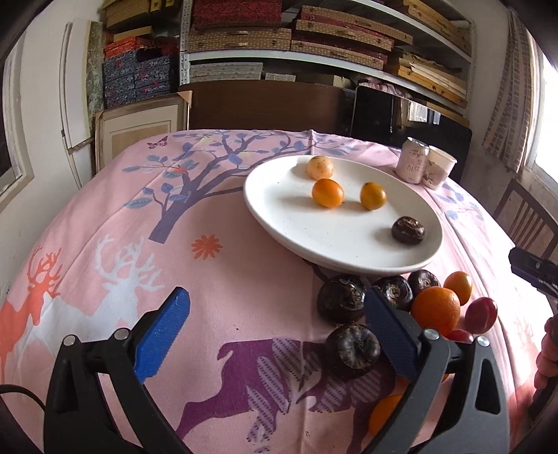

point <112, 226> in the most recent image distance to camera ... 8 in.
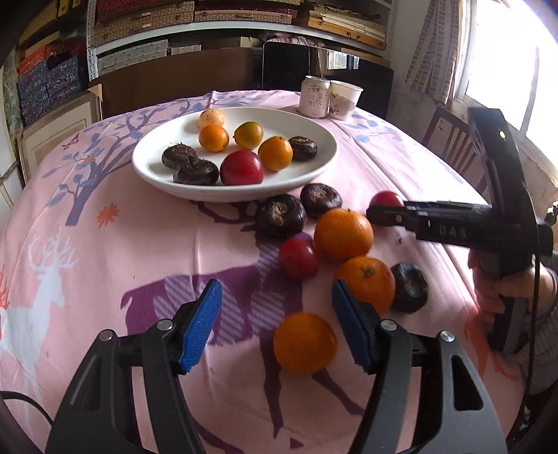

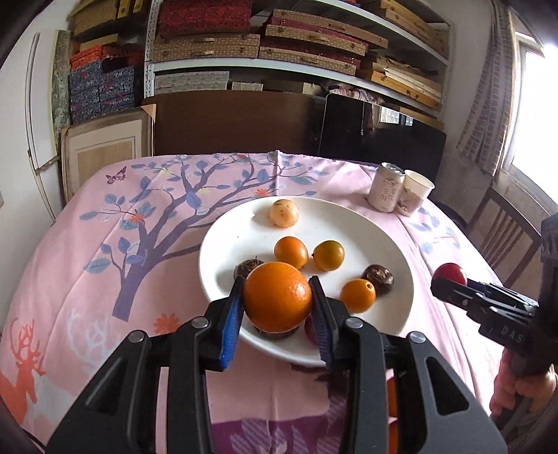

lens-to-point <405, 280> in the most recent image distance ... 9 in.
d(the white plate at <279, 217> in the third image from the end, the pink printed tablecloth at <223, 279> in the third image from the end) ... 4 in.
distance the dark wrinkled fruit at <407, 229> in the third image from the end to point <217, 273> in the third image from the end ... 8 in.
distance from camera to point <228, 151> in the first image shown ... 16 in.
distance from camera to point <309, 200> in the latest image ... 13 in.
